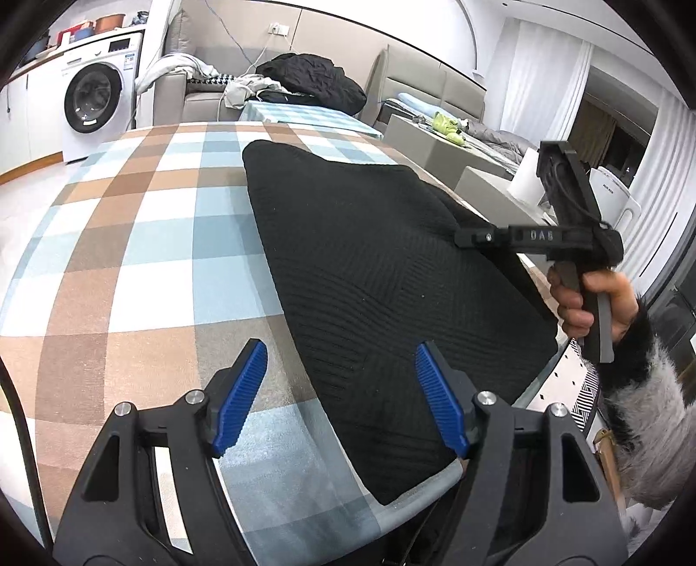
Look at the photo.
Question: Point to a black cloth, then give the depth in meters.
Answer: (382, 277), 0.231 m

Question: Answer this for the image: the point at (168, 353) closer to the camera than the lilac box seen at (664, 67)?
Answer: not found

